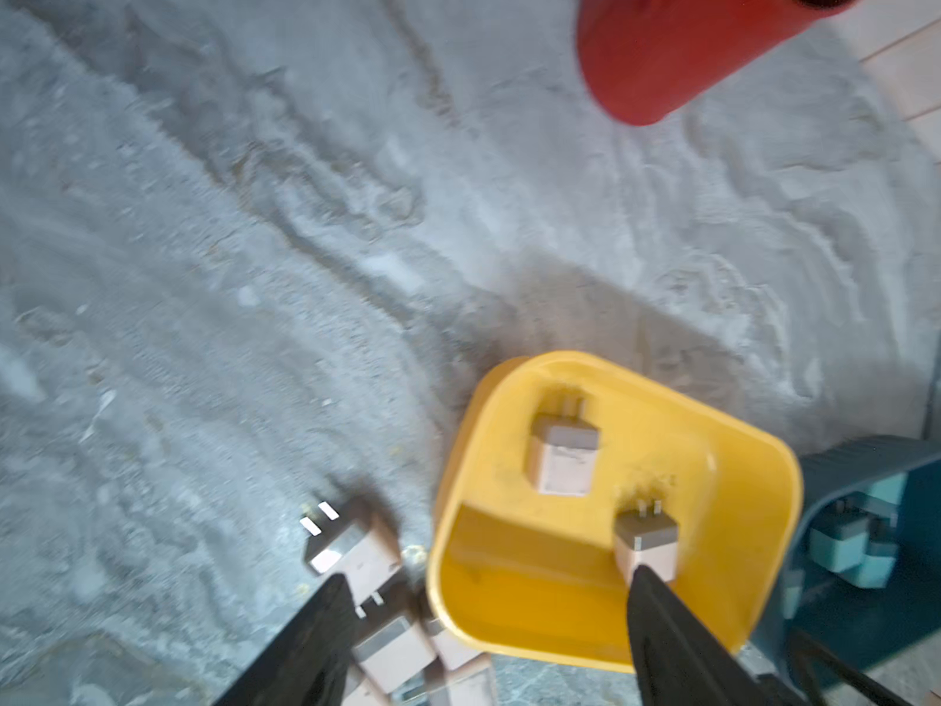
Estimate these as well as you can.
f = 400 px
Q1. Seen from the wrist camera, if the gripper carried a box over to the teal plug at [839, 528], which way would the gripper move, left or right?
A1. right

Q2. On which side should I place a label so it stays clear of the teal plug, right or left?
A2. left

